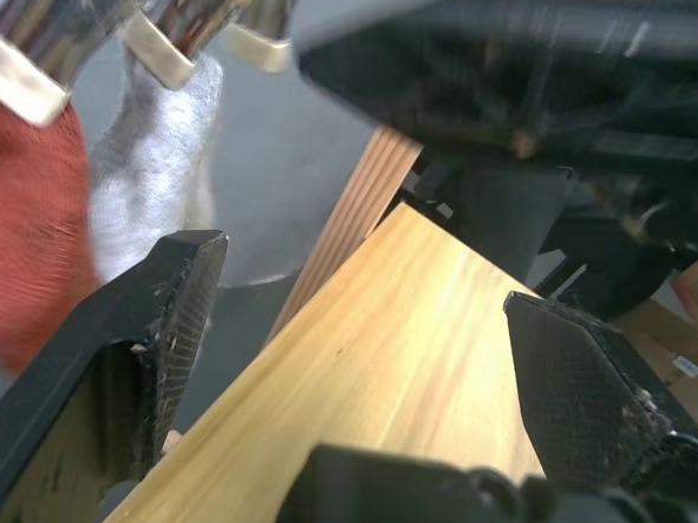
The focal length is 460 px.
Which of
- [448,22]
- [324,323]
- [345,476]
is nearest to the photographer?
[345,476]

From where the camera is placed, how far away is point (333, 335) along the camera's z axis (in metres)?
0.310

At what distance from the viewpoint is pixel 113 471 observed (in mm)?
67

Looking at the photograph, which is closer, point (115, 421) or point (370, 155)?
point (115, 421)

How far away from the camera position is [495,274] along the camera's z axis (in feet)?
1.615

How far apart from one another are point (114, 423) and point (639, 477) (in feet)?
0.238

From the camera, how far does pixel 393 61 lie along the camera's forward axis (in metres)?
0.089

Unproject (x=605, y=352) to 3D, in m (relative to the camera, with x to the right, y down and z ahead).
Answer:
(0.040, 0.014, 0.073)

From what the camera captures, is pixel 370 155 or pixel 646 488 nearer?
pixel 646 488

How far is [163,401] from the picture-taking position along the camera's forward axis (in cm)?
6.7

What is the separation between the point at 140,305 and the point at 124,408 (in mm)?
14

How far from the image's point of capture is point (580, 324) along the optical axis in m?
0.081

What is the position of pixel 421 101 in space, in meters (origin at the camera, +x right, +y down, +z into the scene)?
(0.014, -0.032, 0.092)

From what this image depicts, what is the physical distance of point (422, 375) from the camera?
0.329 metres

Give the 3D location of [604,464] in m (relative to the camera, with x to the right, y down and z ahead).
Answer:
(0.038, 0.030, 0.069)

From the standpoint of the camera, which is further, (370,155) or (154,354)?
(370,155)

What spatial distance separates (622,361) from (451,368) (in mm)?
287

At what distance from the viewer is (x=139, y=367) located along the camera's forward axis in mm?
60

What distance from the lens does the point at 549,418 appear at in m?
0.084

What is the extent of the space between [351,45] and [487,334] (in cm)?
35.2

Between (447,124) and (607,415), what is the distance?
59 mm

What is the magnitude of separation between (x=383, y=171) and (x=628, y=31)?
1.086ft

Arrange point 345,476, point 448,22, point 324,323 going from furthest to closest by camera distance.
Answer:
point 324,323 > point 448,22 > point 345,476
